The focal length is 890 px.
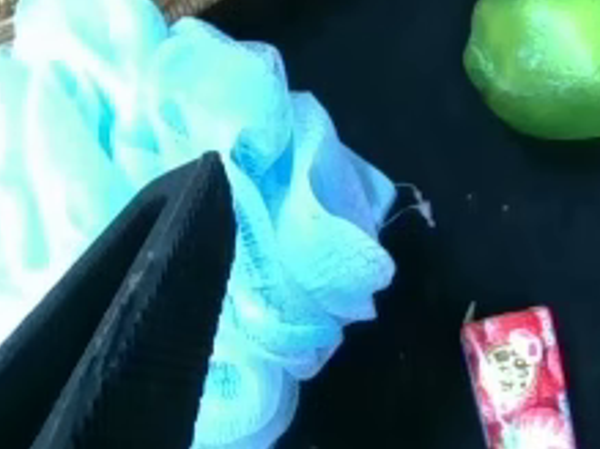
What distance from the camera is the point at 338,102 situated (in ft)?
1.07

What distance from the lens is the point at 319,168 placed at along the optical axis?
0.23m

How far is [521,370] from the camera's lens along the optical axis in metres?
0.27

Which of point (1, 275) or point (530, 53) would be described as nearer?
point (1, 275)

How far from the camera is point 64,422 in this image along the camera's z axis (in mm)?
83

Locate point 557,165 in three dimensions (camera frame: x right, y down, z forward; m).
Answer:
(0.094, -0.021, 0.311)

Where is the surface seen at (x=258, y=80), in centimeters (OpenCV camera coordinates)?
(-0.9, -3.6, 22.5)

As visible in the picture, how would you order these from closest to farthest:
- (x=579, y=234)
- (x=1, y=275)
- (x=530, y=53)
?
(x=1, y=275) < (x=530, y=53) < (x=579, y=234)

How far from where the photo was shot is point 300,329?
0.720ft

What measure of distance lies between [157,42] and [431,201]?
121 millimetres

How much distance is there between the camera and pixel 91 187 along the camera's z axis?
0.20 m

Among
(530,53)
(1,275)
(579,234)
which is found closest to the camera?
(1,275)

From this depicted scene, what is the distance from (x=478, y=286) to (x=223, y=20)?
13.8 centimetres

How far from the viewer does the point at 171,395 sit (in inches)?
4.14

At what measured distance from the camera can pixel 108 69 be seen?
21.8 centimetres

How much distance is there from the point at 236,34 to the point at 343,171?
116mm

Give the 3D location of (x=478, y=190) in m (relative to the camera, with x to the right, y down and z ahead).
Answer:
(0.064, -0.012, 0.311)

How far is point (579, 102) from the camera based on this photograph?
27.1cm

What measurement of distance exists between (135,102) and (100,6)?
0.03 metres

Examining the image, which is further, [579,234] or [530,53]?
[579,234]

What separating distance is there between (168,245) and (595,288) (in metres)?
0.22

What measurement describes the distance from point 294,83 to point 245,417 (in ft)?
0.50
